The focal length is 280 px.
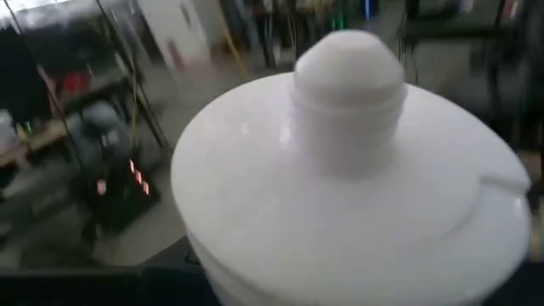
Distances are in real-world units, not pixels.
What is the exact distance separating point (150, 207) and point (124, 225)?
9.61 inches

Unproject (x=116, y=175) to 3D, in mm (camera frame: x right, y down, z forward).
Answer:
(-1283, 161, 2217)

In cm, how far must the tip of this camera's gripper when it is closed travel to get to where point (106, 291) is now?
8.1

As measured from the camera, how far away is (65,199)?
2.094 m

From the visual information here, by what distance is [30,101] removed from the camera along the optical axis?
6.377 feet

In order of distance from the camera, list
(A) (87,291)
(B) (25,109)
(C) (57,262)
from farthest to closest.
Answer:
(B) (25,109) → (C) (57,262) → (A) (87,291)

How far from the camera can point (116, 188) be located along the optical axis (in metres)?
2.227

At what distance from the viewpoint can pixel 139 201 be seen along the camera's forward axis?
2.368 meters

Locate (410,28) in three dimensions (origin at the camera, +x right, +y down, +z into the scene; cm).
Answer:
(55.6, -52.1, 111.5)

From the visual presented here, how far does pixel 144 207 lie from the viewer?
2399mm

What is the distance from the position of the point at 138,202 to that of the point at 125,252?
1.558 feet

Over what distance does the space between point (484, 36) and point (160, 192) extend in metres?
2.518

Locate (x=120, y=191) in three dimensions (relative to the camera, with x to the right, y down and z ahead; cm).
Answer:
(-127.0, 29.7, 225.4)

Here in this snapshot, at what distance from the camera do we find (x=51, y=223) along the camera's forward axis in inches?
80.30

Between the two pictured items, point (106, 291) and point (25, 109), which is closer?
point (106, 291)

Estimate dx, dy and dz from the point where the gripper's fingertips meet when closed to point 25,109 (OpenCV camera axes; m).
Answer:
(-1.774, -0.349, 1.823)

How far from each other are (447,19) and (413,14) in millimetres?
126

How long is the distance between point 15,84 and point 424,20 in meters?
2.519

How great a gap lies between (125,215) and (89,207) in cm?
27.5

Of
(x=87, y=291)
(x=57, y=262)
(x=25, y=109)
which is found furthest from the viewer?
(x=25, y=109)

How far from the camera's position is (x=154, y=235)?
6.829 ft

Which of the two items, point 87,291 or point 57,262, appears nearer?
point 87,291

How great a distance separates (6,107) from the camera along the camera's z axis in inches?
73.36

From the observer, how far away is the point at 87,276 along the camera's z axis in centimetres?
3.5

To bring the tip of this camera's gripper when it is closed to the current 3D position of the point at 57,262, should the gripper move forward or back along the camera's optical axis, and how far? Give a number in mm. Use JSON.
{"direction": "forward", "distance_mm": 1441}
